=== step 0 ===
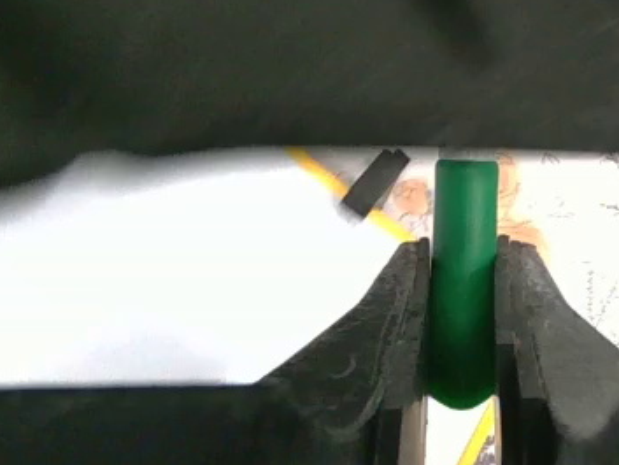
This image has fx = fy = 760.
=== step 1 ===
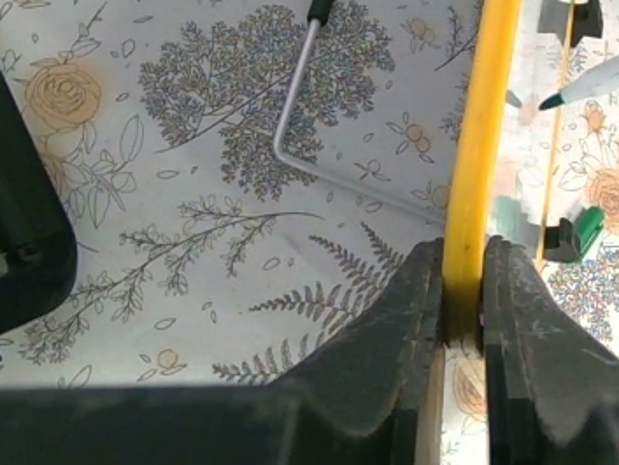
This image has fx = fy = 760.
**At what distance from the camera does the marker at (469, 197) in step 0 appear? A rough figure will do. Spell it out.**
twelve centimetres

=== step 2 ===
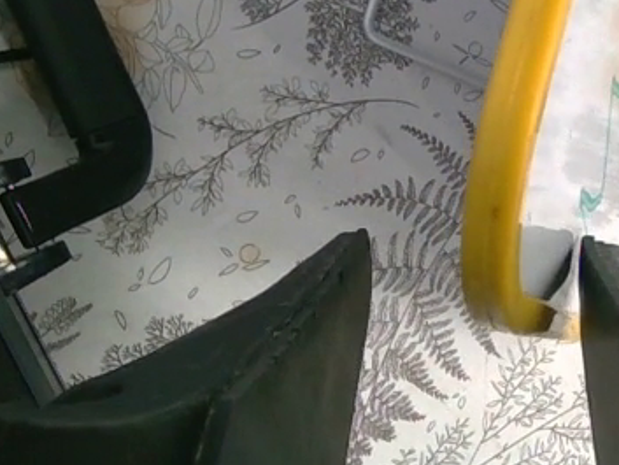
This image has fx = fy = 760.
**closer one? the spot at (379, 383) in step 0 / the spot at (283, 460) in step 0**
the spot at (283, 460) in step 0

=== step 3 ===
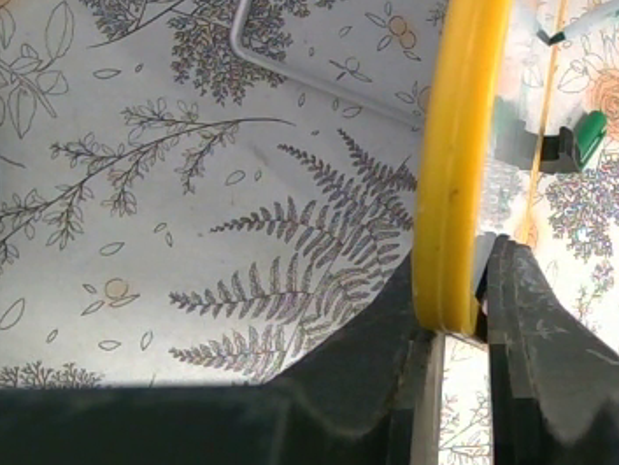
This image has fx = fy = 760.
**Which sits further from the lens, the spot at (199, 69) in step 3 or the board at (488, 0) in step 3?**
the spot at (199, 69) in step 3

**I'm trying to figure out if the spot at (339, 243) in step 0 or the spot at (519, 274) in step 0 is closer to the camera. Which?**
the spot at (519, 274) in step 0

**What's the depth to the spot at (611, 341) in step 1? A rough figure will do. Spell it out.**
forty-three centimetres

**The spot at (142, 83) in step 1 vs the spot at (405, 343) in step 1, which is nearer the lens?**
the spot at (405, 343) in step 1

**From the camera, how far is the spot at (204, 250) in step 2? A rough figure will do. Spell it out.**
thirty centimetres

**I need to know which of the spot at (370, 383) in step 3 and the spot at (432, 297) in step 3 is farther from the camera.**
the spot at (432, 297) in step 3

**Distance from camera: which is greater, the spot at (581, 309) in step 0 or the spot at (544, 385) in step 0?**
the spot at (581, 309) in step 0

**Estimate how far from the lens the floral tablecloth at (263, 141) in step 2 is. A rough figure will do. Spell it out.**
thirty centimetres

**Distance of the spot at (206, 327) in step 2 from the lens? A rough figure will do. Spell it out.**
ten centimetres

